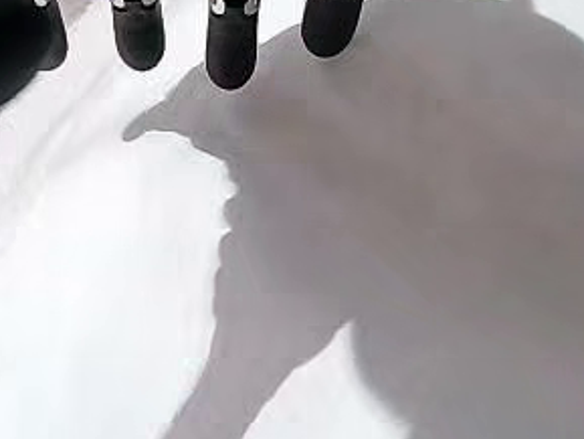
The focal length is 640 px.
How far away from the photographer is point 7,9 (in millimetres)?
59

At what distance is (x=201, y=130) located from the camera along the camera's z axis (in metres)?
0.23

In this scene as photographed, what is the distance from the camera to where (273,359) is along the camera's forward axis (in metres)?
0.17

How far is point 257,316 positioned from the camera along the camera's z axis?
17.7 cm

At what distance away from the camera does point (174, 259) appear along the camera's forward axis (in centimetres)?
19.9

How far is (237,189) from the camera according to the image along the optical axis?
0.664ft

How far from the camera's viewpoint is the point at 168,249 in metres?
0.20

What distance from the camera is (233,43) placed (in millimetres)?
174
